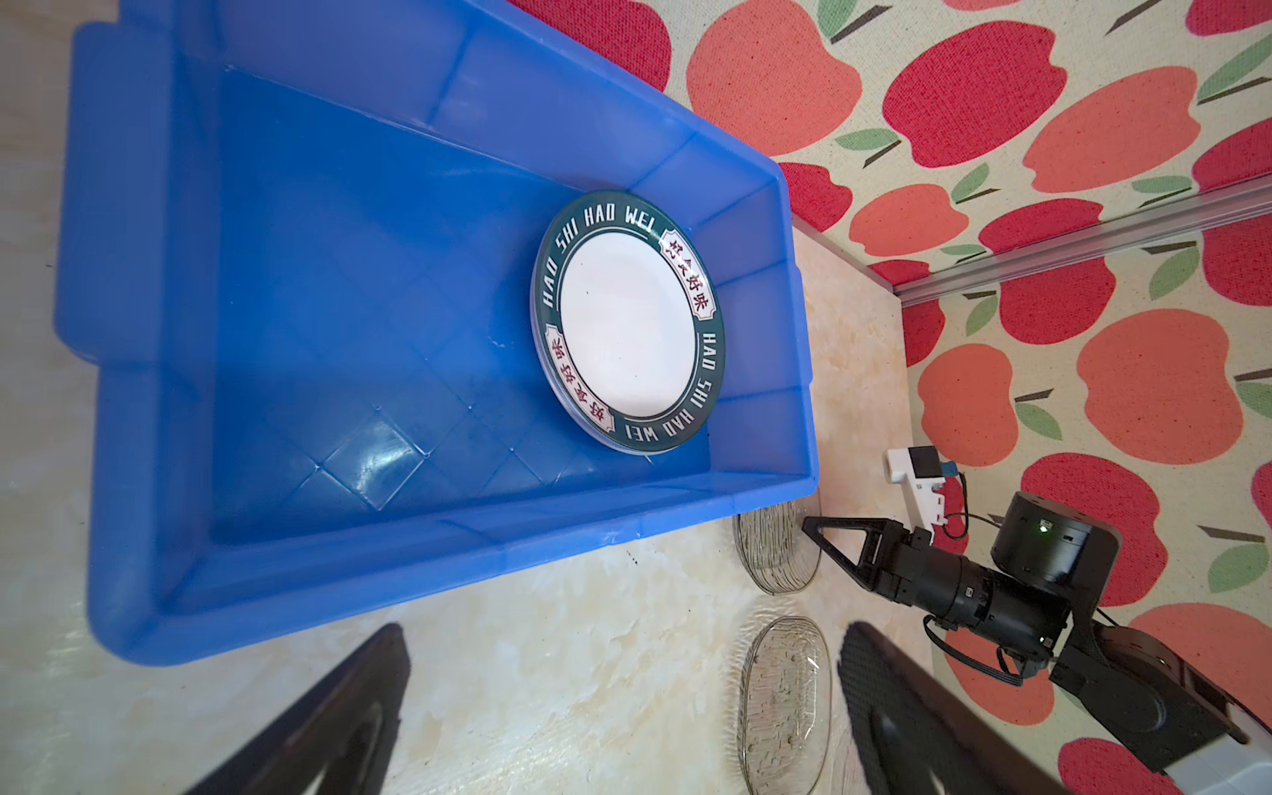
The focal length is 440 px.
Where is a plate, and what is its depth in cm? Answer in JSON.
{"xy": [625, 307], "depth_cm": 33.8}
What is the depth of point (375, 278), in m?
0.245
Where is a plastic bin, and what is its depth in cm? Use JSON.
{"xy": [328, 163], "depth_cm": 23.7}
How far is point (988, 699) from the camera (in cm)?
65.7
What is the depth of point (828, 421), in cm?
55.5
